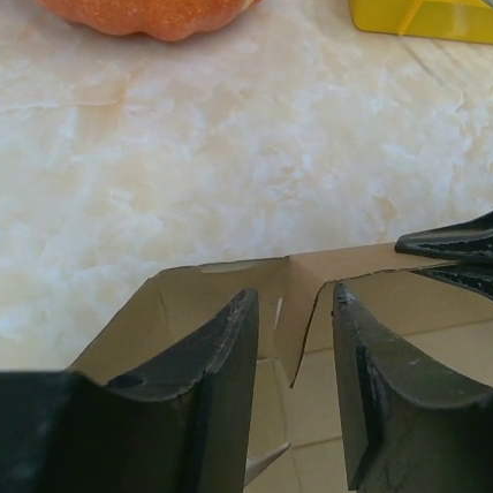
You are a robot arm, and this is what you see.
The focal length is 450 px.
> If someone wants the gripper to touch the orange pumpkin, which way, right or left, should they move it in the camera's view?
left
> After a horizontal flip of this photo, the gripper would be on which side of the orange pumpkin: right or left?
left
